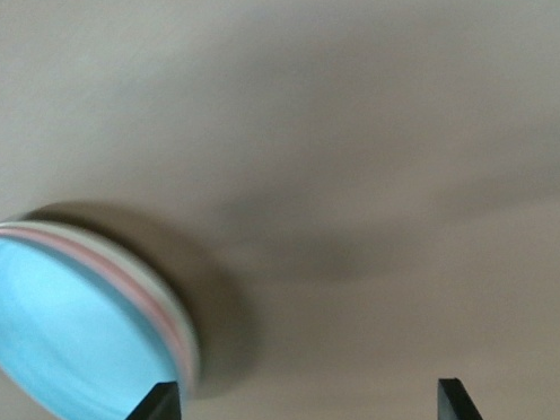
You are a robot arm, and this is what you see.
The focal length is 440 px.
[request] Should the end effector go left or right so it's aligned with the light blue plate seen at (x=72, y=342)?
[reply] left
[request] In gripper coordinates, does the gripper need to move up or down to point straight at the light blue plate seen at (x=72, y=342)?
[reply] down
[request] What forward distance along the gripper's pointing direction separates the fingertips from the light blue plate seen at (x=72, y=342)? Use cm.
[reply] 15.9
